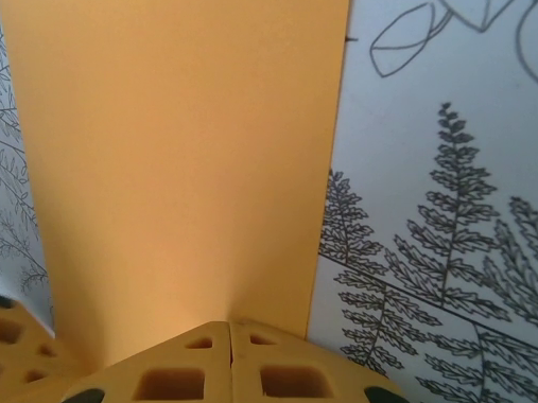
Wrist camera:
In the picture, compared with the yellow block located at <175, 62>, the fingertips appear lower.
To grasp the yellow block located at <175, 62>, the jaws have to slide left.
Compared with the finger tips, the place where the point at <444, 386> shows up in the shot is lower.
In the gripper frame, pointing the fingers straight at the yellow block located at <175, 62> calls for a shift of 0.4 in to the left and 2.3 in up.
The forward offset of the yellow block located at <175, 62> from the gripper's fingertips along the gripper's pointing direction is 0.5 in.
